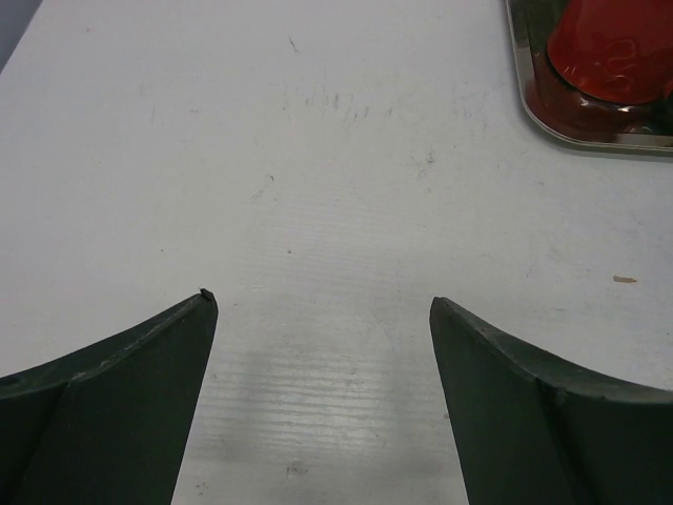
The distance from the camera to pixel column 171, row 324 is 11.3 cm.
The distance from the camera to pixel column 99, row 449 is 7.9 cm.
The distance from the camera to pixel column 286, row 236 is 22.7 cm.
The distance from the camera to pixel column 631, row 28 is 23.7 cm.
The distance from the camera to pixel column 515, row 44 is 29.0 cm.
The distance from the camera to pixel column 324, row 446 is 18.2 cm.
